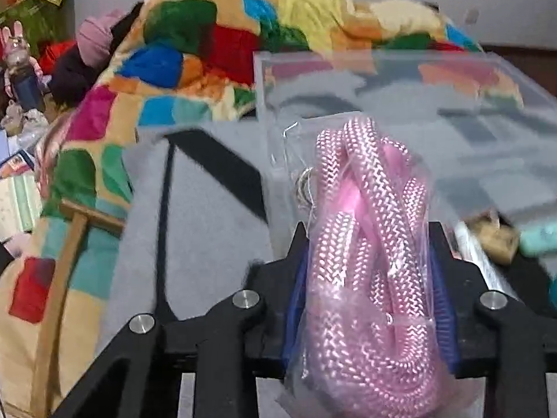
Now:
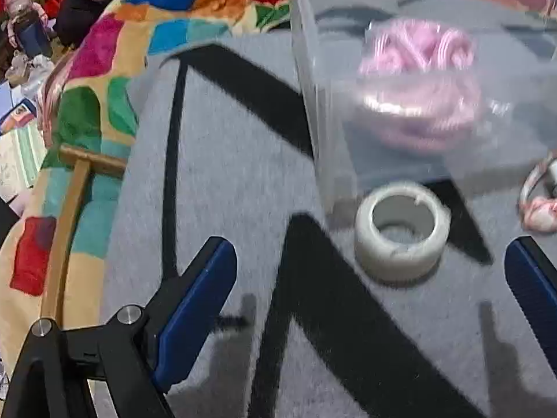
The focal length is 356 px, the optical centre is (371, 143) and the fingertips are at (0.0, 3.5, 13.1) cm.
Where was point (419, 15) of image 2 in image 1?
[366, 107]
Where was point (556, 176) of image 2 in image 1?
[458, 239]
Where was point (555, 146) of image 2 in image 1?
[464, 213]
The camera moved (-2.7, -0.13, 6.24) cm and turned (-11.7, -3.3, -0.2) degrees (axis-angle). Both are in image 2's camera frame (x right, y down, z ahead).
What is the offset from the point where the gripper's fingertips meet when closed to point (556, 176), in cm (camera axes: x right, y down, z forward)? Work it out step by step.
In image 1: (458, 239)
Lens distortion: too large to triangulate
Depth ≈ 17.1 cm
Right of the camera ≈ 9.8 cm
Down from the camera ≈ 1.8 cm
Offset = (right, down, depth) - fingertips = (9.8, 1.8, 17.1) - (0.0, 3.5, 13.1) = (9.8, -1.7, 4.0) cm
Between the fingers? no
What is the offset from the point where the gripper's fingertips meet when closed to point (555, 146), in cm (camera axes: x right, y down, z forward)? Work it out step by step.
In image 1: (464, 213)
Lens distortion: too large to triangulate
Depth ≈ 19.3 cm
Right of the camera ≈ 11.0 cm
Down from the camera ≈ 0.2 cm
Offset = (right, down, depth) - fingertips = (11.0, 0.2, 19.3) - (0.0, 3.5, 13.1) = (11.0, -3.3, 6.2) cm
Between the fingers? no
